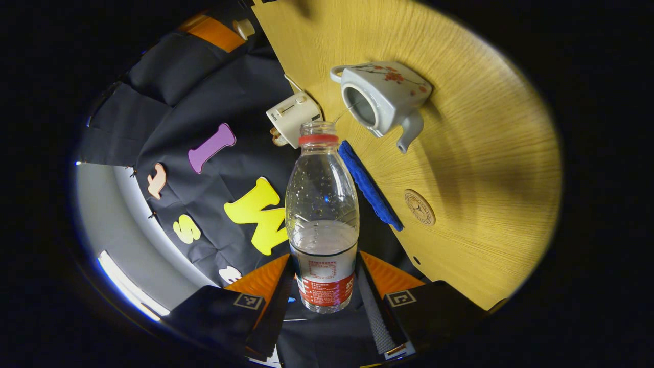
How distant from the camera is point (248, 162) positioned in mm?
649

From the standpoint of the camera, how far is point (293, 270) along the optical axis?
12.2 centimetres

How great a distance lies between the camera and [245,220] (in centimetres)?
68.7

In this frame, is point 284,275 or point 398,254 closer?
point 284,275

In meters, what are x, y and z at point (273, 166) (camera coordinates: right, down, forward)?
(-0.221, -0.100, 0.653)

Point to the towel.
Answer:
[370, 186]

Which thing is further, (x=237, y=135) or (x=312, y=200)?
(x=237, y=135)

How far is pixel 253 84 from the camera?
1.839 ft

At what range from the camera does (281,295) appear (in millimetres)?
80

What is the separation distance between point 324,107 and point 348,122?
13.7cm

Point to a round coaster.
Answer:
(419, 207)

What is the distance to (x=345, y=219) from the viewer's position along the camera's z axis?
0.102 meters

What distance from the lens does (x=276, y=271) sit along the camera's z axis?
101mm

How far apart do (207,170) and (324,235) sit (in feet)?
2.715

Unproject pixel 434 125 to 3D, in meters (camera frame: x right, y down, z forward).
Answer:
(0.113, -0.074, 0.131)

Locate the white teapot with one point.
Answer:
(383, 99)

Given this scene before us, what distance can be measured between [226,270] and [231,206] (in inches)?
20.79

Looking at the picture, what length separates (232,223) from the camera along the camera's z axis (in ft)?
2.318

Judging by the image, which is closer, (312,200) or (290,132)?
(312,200)

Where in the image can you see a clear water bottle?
[322,214]

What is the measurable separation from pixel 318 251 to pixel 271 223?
0.651 meters
